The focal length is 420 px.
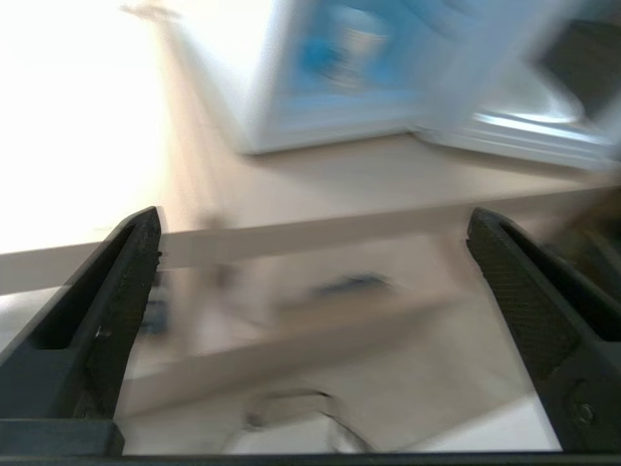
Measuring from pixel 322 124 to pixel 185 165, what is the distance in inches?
8.50

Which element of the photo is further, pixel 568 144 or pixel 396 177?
pixel 568 144

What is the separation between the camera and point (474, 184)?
75.4 cm

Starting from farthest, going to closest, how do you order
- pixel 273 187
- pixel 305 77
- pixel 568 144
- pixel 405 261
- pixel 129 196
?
1. pixel 405 261
2. pixel 568 144
3. pixel 305 77
4. pixel 273 187
5. pixel 129 196

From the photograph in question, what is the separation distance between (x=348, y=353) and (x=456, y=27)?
38.43 inches

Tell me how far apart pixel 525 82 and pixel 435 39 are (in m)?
0.327

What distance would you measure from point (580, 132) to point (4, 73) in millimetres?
985

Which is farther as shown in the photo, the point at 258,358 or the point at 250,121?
the point at 258,358

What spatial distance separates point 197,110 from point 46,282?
0.336 meters

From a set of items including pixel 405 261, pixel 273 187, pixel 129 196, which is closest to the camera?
pixel 129 196

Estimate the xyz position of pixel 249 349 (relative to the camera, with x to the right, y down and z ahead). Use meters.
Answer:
(-0.144, 0.273, 0.976)

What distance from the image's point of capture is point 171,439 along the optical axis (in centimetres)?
114.3

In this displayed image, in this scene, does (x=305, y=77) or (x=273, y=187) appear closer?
(x=273, y=187)

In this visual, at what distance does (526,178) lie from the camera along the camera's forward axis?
0.812 metres

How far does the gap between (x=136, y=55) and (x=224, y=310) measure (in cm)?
56.4

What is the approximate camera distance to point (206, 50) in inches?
24.80

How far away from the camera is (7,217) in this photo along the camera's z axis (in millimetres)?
452

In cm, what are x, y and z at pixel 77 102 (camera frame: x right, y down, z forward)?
(-34.1, -19.1, 59.2)

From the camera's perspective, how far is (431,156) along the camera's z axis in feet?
2.497

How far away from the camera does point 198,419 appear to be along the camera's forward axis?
1195 mm

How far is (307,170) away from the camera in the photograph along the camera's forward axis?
646 millimetres

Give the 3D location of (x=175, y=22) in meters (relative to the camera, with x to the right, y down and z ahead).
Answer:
(-0.247, -0.384, 0.754)

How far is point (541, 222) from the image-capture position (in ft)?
2.970
